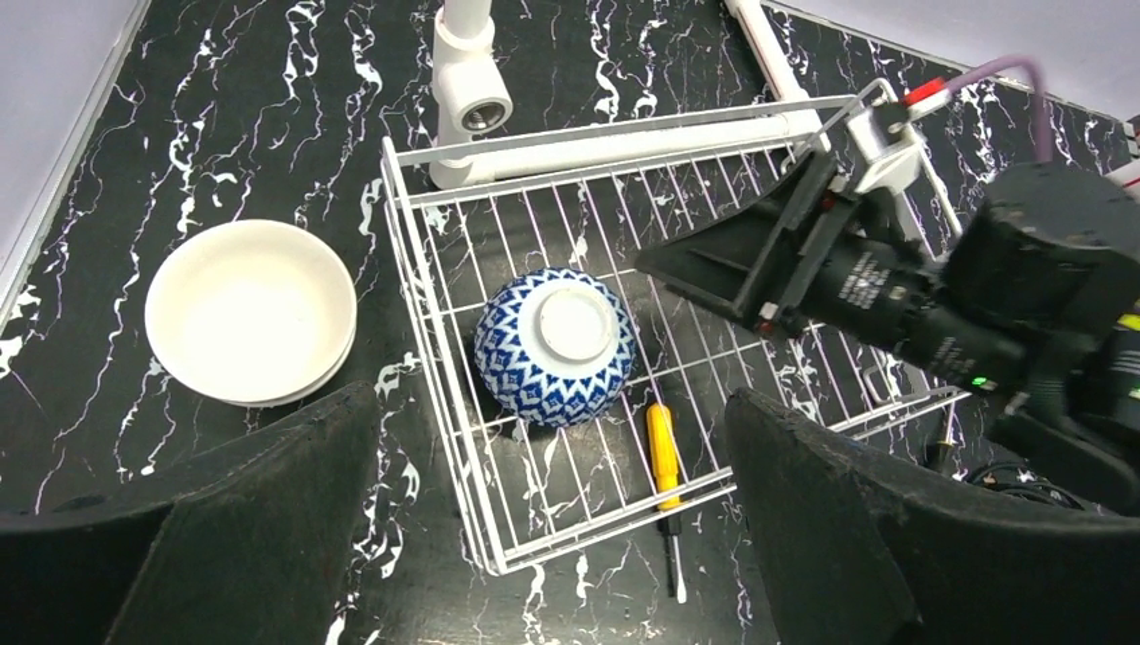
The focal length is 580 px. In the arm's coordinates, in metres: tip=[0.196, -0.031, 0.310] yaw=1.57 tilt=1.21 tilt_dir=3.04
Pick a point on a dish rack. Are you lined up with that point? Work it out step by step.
Dish rack: pixel (555, 489)
Spot straight below the gripper: (448, 474)
Offset right in the picture ≈ 0.080 m
Offset up in the picture ≈ -0.010 m
Picture right, in the arm's axes = (cos(yaw), sin(yaw)) = (cos(1.57), sin(1.57)) = (0.001, 1.000)
Picture up, in the arm's axes = (-sin(yaw), cos(yaw)) = (-1.000, 0.001)
Move = offset right × picture right + offset up × picture up = 0.080 × (0.001, 1.000) + (-0.010) × (-1.000, 0.001) = (0.010, 0.080) m
Goal = tip + move = (0.196, -0.031) + (0.010, 0.080) = (0.206, 0.049) m
Length of the move = √(0.010² + 0.080²) = 0.081 m
Lined up (within 0.02 m)? 0.081 ≥ 0.02, so no
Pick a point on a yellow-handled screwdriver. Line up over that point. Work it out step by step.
Yellow-handled screwdriver: pixel (659, 417)
Spot straight below the gripper: (448, 474)
Offset right in the picture ≈ 0.161 m
Offset up in the picture ≈ 0.047 m
Picture right, in the arm's axes = (cos(yaw), sin(yaw)) = (cos(1.57), sin(1.57)) = (0.001, 1.000)
Picture up, in the arm's axes = (-sin(yaw), cos(yaw)) = (-1.000, 0.001)
Move = offset right × picture right + offset up × picture up = 0.161 × (0.001, 1.000) + 0.047 × (-1.000, 0.001) = (-0.047, 0.161) m
Goal = tip + move = (0.196, -0.031) + (-0.047, 0.161) = (0.149, 0.130) m
Length of the move = √((-0.047)² + 0.161²) = 0.168 m
Lined up to begin with (within 0.02 m)? 0.168 ≥ 0.02, so no
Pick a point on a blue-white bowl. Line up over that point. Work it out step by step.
Blue-white bowl: pixel (555, 350)
Spot straight below the gripper: (448, 474)
Offset right in the picture ≈ 0.053 m
Offset up in the picture ≈ 0.070 m
Picture right, in the arm's axes = (cos(yaw), sin(yaw)) = (cos(1.57), sin(1.57)) = (0.001, 1.000)
Picture up, in the arm's axes = (-sin(yaw), cos(yaw)) = (-1.000, 0.001)
Move = offset right × picture right + offset up × picture up = 0.053 × (0.001, 1.000) + 0.070 × (-1.000, 0.001) = (-0.070, 0.053) m
Goal = tip + move = (0.196, -0.031) + (-0.070, 0.053) = (0.126, 0.022) m
Length of the move = √((-0.070)² + 0.053²) = 0.088 m
Lined up to begin with (within 0.02 m)? 0.088 ≥ 0.02, so no
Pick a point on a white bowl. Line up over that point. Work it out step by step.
White bowl: pixel (250, 296)
Spot straight below the gripper: (448, 474)
Offset right in the picture ≈ -0.142 m
Offset up in the picture ≈ 0.110 m
Picture right, in the arm's axes = (cos(yaw), sin(yaw)) = (cos(1.57), sin(1.57)) = (0.001, 1.000)
Picture up, in the arm's axes = (-sin(yaw), cos(yaw)) = (-1.000, 0.001)
Move = offset right × picture right + offset up × picture up = -0.142 × (0.001, 1.000) + 0.110 × (-1.000, 0.001) = (-0.110, -0.142) m
Goal = tip + move = (0.196, -0.031) + (-0.110, -0.142) = (0.086, -0.173) m
Length of the move = √((-0.110)² + (-0.142)²) = 0.180 m
Lined up to begin with (within 0.02 m)? 0.180 ≥ 0.02, so no
